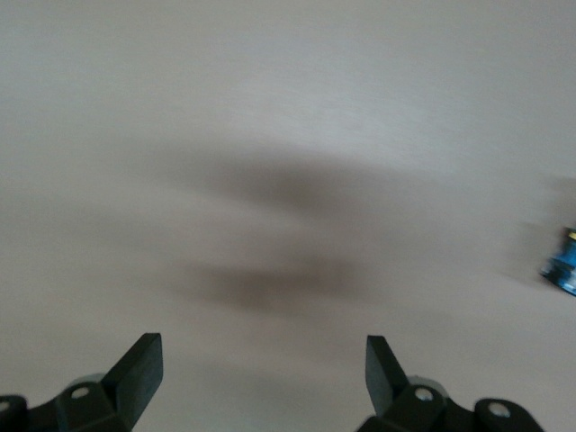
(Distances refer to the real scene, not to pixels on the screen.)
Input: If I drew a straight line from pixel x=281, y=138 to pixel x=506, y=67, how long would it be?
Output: 16.1 cm.
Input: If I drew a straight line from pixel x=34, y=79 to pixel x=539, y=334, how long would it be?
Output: 43.4 cm.
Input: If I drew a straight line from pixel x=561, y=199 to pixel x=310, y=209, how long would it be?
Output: 18.1 cm.
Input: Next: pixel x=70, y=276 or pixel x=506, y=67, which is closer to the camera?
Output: Pixel x=506, y=67.
